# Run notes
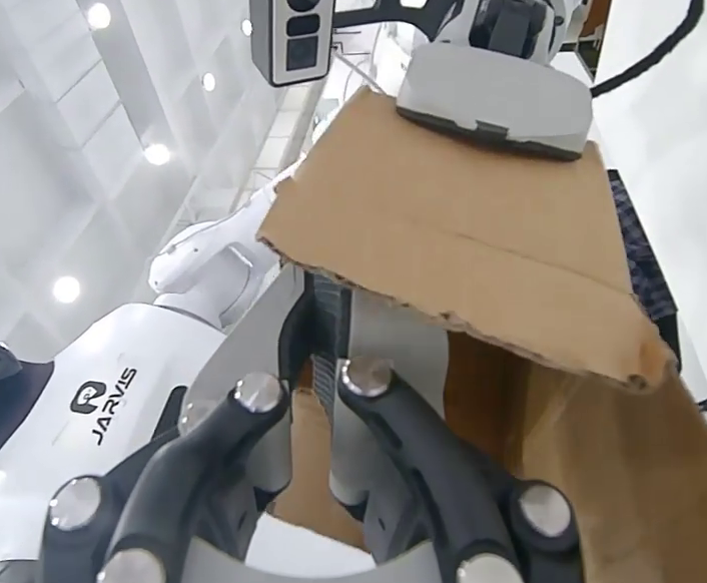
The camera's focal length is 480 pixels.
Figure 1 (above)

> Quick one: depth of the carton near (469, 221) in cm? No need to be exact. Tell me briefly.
Looks like 11 cm.
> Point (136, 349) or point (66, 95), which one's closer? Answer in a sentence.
Point (136, 349) is closest.
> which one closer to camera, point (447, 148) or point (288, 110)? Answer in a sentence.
It looks like point (447, 148) is nearer.
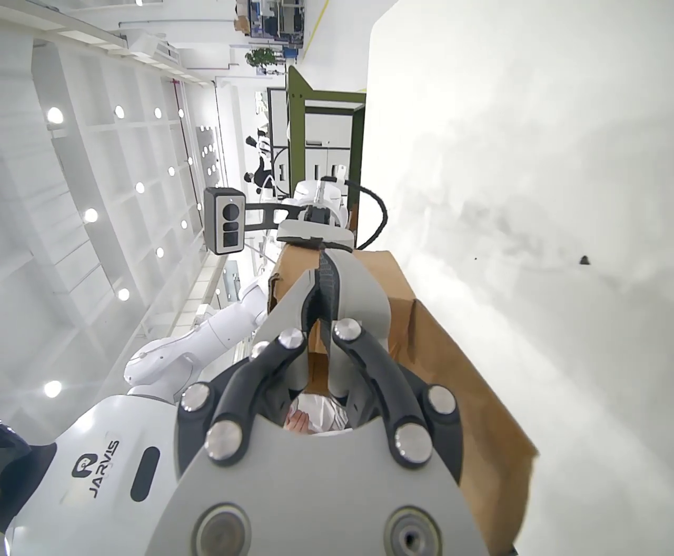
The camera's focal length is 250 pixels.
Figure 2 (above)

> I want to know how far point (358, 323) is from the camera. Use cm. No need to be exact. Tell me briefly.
9 cm or so.
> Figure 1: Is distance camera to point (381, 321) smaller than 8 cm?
No
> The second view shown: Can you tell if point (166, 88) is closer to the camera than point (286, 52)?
No
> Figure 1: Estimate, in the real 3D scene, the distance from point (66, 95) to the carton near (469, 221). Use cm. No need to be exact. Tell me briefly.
497 cm
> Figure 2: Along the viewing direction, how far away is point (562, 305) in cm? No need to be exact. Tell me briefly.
Depth: 20 cm.
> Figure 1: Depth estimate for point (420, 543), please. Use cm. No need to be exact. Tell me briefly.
7 cm or so.
